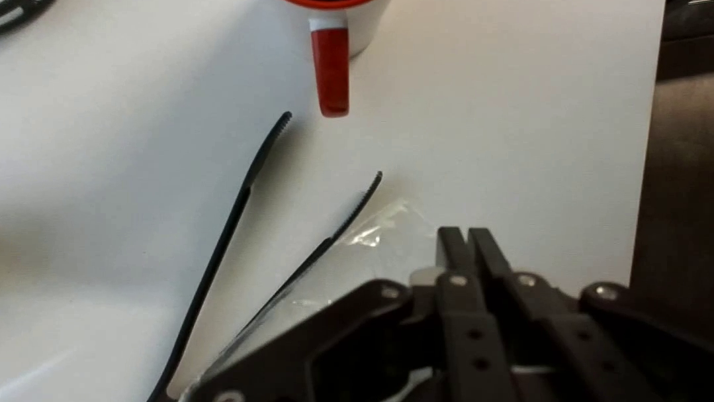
Identify the one closer to the camera: the spot at [212, 53] or the spot at [313, 371].
spot at [313, 371]
Do you think the spot at [236, 172] or the spot at [702, 202] is closer to the camera?
spot at [236, 172]
Distance of the spot at [183, 340] from the lens? [millimeters] Just the number.
304
Judge whether the spot at [478, 21] lies more than 590 mm away from the camera.
no
The spot at [373, 141] is how far from the camera? [millimeters] Just the number.
321
What is the direct line distance between the spot at [373, 141] and the spot at [702, 202]? [millimeters] Just the number.
1283
